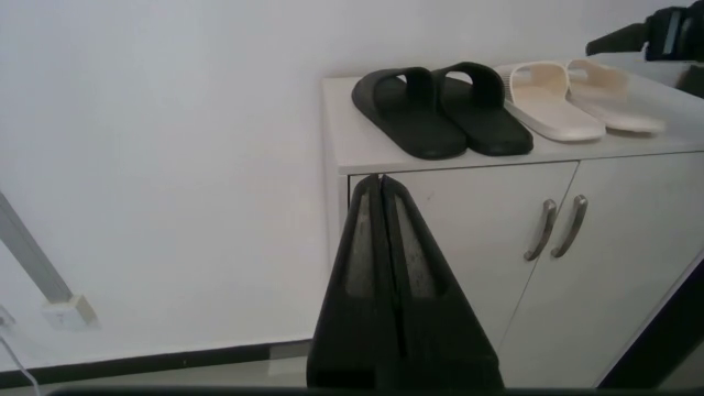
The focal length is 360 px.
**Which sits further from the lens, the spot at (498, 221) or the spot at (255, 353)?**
the spot at (255, 353)

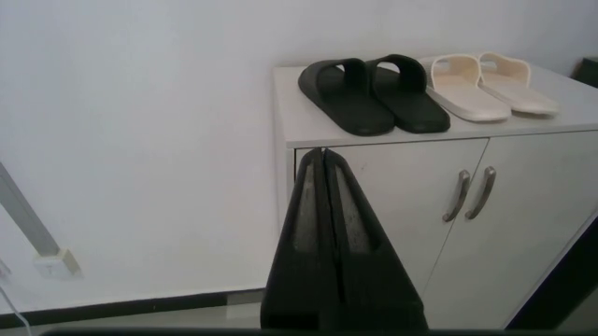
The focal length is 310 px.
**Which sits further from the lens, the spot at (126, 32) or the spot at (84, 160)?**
the spot at (84, 160)

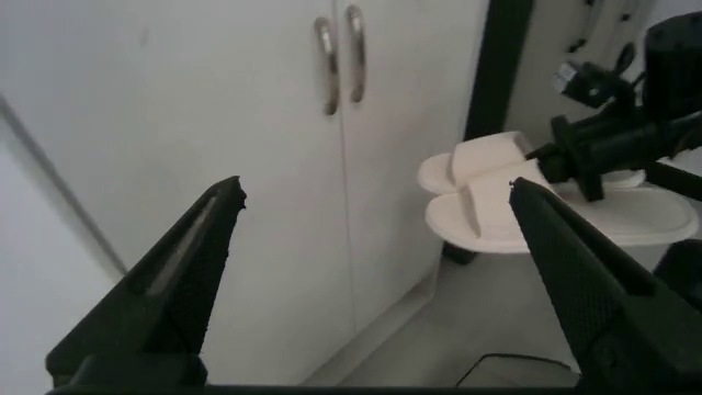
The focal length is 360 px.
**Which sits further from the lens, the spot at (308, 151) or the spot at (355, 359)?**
the spot at (355, 359)

